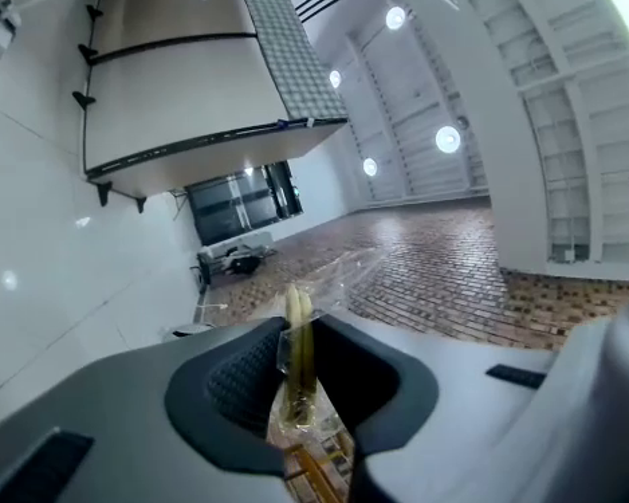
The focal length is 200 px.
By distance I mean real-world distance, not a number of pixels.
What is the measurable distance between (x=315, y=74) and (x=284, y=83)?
12.35 inches

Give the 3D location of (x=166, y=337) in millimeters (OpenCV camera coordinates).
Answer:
(-1006, 645, 1188)

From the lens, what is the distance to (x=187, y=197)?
474.4 centimetres

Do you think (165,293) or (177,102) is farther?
(165,293)

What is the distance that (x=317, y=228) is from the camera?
19.335 ft

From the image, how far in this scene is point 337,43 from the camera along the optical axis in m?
4.136

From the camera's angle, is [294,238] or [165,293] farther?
[294,238]

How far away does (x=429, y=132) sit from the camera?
4.180m

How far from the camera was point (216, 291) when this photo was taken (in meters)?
2.919

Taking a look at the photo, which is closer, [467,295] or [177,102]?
[177,102]

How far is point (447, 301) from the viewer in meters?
1.368

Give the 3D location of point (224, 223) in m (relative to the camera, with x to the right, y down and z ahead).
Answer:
(-2.544, -0.749, 5.334)

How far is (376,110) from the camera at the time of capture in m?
4.938

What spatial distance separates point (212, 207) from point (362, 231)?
4055mm

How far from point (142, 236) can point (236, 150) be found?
1134mm

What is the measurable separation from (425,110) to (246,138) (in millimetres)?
5117

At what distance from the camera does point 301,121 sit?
1145 millimetres
